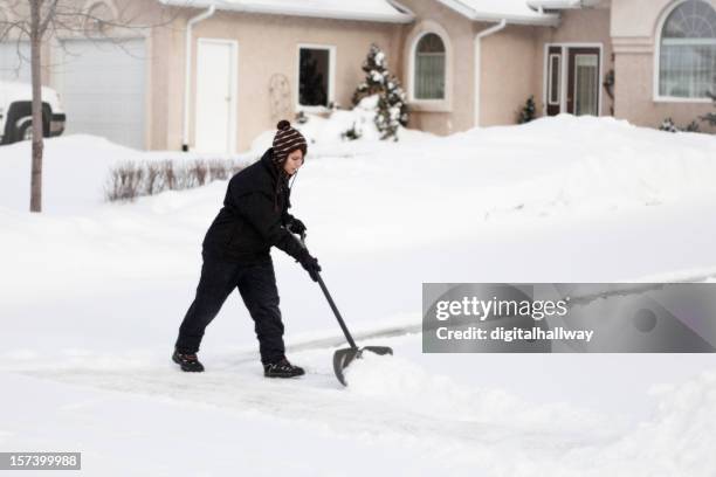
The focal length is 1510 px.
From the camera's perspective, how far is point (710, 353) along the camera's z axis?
1081 centimetres

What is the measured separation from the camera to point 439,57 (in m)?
29.8

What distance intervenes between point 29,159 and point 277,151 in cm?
1424

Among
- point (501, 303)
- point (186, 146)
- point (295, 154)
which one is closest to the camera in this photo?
point (295, 154)

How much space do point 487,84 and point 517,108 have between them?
3.15 feet

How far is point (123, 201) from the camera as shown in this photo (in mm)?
19344

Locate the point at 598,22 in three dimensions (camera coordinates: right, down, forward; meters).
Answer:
(4.61, -4.14, 28.92)

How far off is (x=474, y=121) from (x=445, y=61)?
1.45 meters

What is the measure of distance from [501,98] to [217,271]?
798 inches

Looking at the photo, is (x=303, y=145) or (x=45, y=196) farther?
(x=45, y=196)

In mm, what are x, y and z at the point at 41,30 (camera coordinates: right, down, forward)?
(-3418, -2243, 16297)

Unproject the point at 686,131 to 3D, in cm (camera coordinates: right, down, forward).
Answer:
(561, -183, 2578)

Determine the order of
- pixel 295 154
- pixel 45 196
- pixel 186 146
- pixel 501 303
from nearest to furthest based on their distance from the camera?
pixel 295 154 < pixel 501 303 < pixel 45 196 < pixel 186 146

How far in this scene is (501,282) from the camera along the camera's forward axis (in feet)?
45.0

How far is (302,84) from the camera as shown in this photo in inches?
1150

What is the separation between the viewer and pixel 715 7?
25.7 meters

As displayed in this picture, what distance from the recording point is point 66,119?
2894cm

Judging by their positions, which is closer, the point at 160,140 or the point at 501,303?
the point at 501,303

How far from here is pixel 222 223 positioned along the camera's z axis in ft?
32.4

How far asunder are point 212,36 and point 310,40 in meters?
2.34

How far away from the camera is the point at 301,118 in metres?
28.4

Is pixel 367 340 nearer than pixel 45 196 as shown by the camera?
Yes

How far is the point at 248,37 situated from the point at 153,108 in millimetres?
2238
